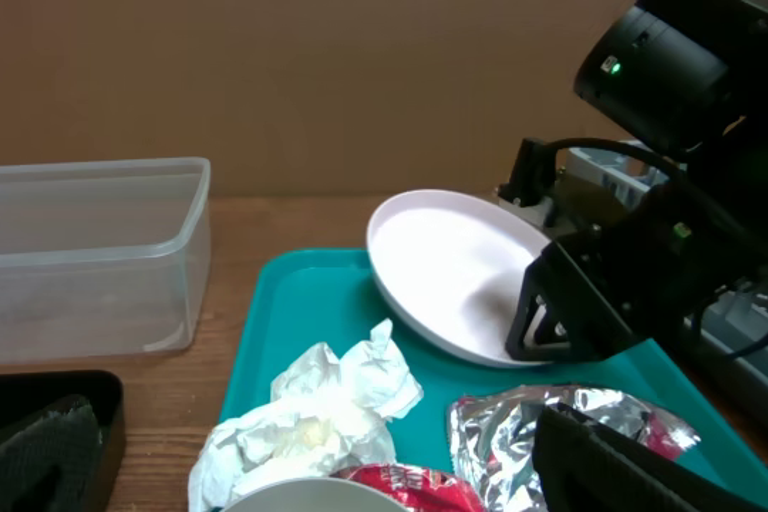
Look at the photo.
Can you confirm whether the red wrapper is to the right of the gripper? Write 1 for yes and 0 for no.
1
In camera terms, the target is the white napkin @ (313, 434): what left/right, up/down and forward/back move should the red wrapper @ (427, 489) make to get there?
5.8 centimeters left, 2.7 centimeters up, 0.5 centimeters forward.
